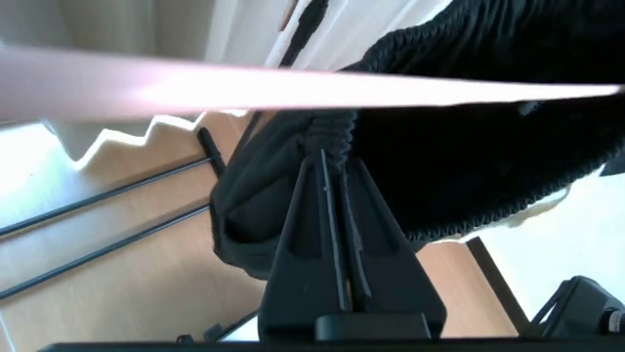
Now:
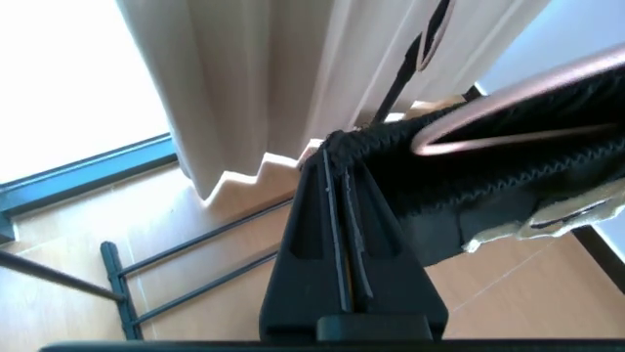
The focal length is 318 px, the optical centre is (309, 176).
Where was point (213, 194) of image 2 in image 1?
[88, 155]
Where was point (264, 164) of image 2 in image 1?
[154, 125]
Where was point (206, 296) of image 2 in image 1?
[76, 272]
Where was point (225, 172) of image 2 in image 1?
[104, 131]
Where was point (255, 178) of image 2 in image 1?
[143, 140]
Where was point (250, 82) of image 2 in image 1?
[126, 25]
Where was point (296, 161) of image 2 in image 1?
[193, 124]
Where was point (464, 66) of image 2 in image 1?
[367, 43]
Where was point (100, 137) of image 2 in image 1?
out of view
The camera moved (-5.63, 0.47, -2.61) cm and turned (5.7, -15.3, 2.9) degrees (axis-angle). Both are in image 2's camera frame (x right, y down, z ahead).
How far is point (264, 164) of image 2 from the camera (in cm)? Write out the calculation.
Same point in image 1: (154, 125)
Lens distortion: small
With the camera's turn undone = (154, 125) rotated by (-5.7, 15.3, -2.9) degrees = (249, 165)
Disparity in x = 249 - 264 = -15 px
Pixels from centre = 249 - 309 = -60 px
Depth = (focal length * move right - pixels from centre * move ahead) / disparity = (318 * (-5.63) - (-60) * (-2.61)) / (-15) = (-1790.34 - 156.6) / (-15) = -1946.94 / (-15) = 129.8 cm
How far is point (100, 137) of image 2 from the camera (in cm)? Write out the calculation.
Same point in image 1: out of view, so can't triangulate
Depth by eye ≈ 108.3 cm
